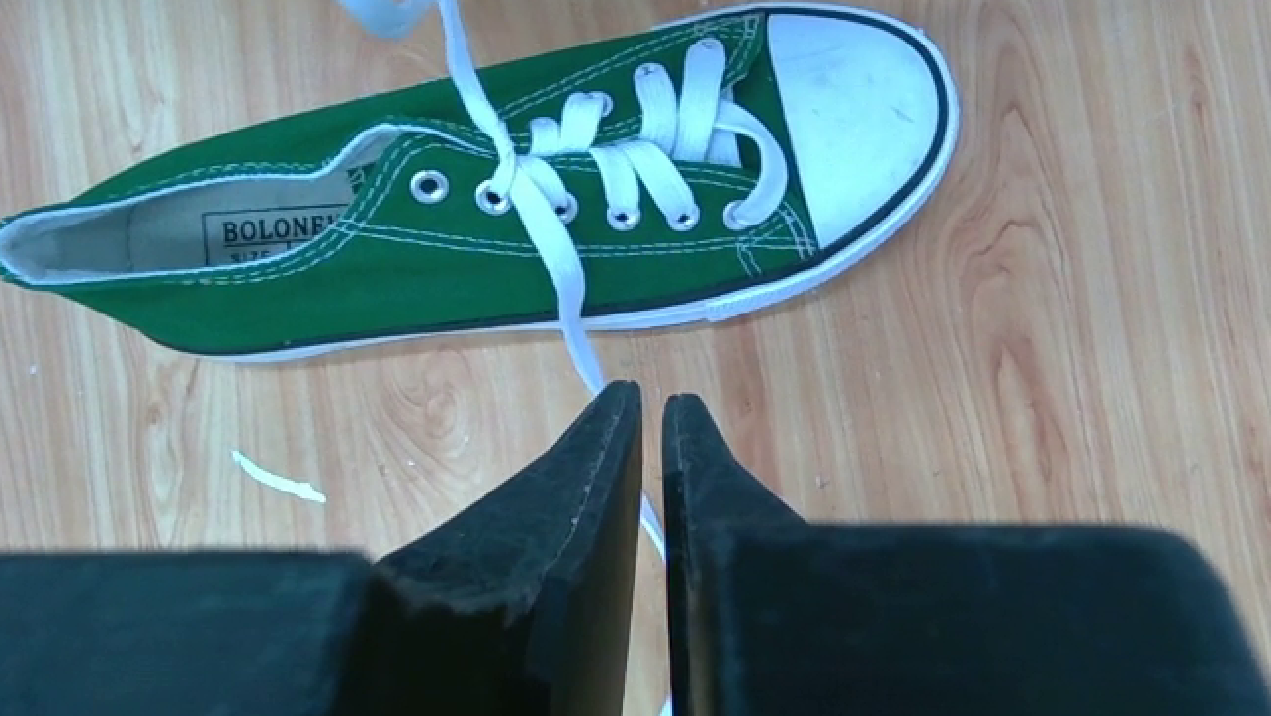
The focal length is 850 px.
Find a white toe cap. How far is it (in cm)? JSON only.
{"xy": [864, 93], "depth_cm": 24.5}
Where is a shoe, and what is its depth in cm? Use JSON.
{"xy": [702, 157], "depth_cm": 24.1}
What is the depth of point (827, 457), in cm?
28.6
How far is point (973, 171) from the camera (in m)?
0.29
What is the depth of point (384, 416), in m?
0.28
